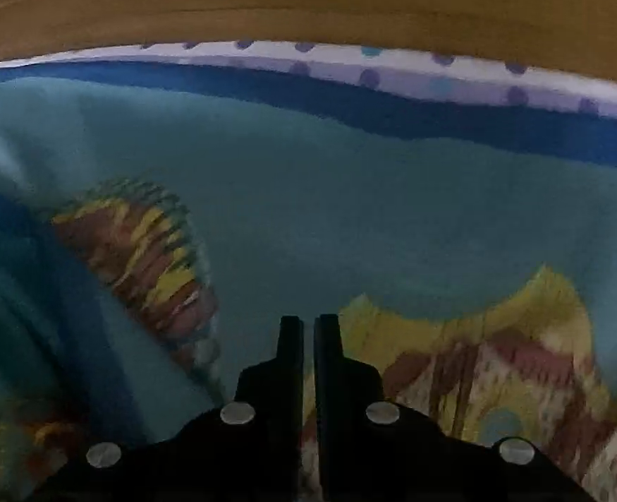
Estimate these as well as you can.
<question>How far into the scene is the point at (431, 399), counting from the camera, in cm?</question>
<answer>13.8 cm.</answer>
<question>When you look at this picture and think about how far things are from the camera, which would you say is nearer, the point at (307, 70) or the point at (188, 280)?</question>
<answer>The point at (188, 280).</answer>
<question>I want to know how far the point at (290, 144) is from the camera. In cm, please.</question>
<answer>19.4 cm.</answer>
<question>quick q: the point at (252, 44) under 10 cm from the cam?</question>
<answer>Nope.</answer>
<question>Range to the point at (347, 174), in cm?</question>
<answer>18.0 cm.</answer>
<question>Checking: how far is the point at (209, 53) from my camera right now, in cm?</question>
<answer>24.5 cm.</answer>
